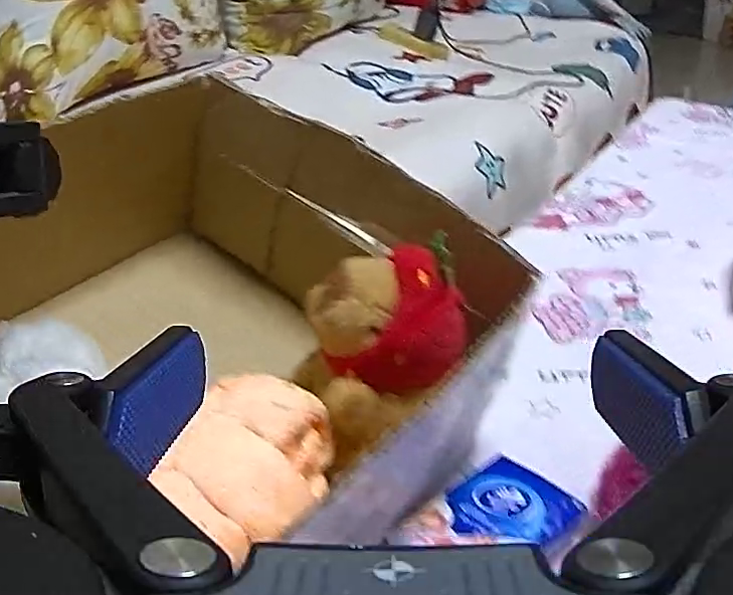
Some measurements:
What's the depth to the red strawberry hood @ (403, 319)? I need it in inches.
10.9 in
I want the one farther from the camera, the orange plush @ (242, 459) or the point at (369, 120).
the point at (369, 120)
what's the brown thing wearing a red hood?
it's a stuffed animal that looks like a teddy bear.
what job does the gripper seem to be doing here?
moving soft toys in or out of a box
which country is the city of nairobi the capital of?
nairobi is the capital of kenya.
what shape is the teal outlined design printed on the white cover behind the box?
it's shaped like a star.
